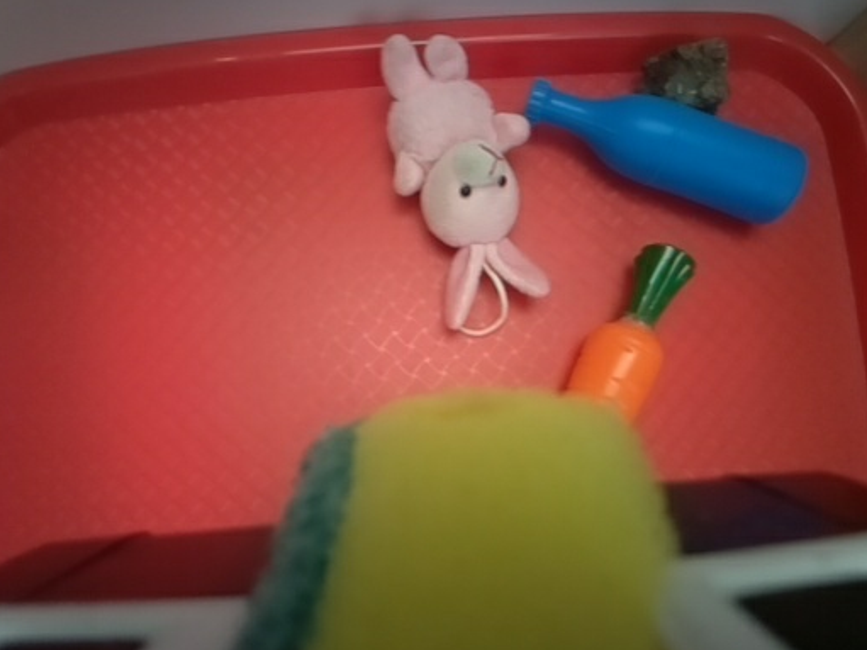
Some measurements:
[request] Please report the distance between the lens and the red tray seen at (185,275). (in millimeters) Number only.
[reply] 212
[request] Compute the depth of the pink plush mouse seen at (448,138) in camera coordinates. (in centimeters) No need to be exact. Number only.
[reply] 19
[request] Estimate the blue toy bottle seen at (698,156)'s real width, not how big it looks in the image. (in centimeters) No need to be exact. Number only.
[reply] 3
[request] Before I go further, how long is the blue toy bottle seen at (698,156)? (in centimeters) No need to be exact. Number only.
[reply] 10
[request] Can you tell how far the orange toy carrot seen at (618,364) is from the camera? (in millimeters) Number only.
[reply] 189
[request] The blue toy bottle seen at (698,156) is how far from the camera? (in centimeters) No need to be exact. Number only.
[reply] 20
